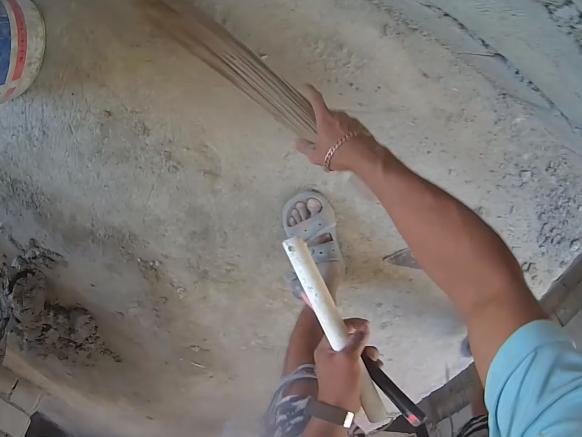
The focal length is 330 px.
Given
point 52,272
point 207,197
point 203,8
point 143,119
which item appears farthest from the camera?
point 52,272

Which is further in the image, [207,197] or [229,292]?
[229,292]

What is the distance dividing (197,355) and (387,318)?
627 millimetres

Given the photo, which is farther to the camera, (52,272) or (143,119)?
(52,272)

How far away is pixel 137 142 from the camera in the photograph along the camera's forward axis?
64.7 centimetres

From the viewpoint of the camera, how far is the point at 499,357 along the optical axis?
0.194 meters

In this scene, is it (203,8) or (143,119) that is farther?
(143,119)

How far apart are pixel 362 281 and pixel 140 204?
1.921ft

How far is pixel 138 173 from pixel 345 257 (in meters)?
0.524

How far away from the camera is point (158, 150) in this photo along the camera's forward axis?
65.7 centimetres

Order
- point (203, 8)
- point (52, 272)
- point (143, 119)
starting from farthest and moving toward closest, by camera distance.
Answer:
point (52, 272) > point (143, 119) > point (203, 8)

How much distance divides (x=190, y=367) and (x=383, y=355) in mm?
669

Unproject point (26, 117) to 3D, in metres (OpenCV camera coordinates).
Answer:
(-0.667, -0.251, 0.598)

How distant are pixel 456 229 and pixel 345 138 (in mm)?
188

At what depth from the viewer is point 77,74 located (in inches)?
22.17

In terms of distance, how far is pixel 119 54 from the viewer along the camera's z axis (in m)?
0.545

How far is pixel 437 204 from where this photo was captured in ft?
1.023

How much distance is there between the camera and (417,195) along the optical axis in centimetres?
33.1

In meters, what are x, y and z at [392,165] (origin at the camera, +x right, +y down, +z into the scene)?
(0.116, -0.061, 0.362)

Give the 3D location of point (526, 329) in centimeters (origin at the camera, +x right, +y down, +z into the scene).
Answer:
(17.7, 8.4, 19.0)

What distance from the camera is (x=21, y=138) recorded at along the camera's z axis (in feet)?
2.054

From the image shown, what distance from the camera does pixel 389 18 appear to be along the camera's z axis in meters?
0.504

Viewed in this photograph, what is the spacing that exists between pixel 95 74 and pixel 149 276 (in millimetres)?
542
